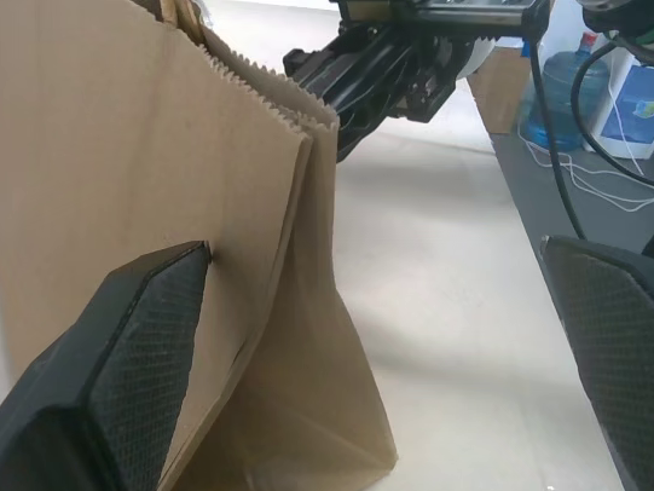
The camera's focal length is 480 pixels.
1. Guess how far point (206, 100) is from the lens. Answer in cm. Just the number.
9.0
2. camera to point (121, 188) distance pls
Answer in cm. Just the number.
11.6
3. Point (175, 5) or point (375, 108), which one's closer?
point (175, 5)
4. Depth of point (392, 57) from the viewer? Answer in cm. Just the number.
17.1
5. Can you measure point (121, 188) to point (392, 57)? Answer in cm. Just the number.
10.7
